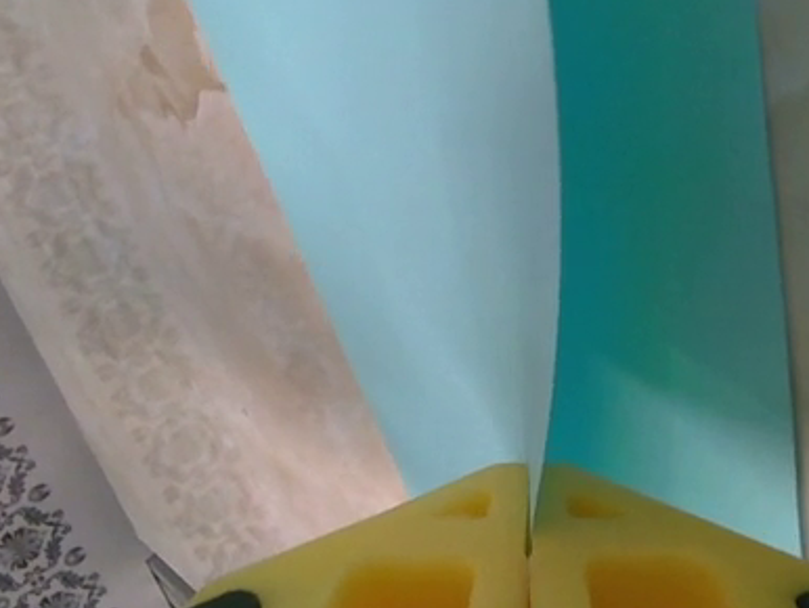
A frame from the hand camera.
left or right of the jaws: the paper @ (380, 57)
Tell me briefly.
Should be left.

How much more must the gripper move forward for its fingers to be level with the paper @ (380, 57)? Tell me briefly.
Close to 0.049 metres.

Find the gripper-frame vertical offset from the pointing axis to the paper @ (380, 57). Tell me briefly.
About 0.037 metres up.

